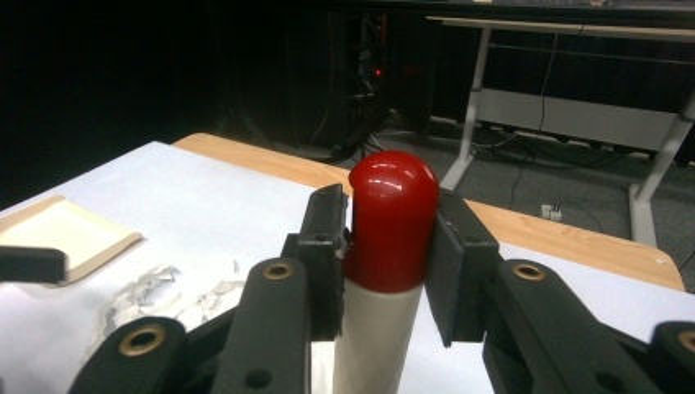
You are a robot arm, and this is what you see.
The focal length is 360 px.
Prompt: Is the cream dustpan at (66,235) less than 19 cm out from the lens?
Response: Nope

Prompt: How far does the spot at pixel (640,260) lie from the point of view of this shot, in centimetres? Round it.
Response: ~42 cm

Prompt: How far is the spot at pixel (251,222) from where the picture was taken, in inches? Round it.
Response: ~18 in

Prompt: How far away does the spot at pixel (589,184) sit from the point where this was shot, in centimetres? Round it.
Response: ~166 cm

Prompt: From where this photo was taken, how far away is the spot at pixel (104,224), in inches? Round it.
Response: ~18 in

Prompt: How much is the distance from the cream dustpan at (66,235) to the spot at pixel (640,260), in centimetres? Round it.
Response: ~70 cm

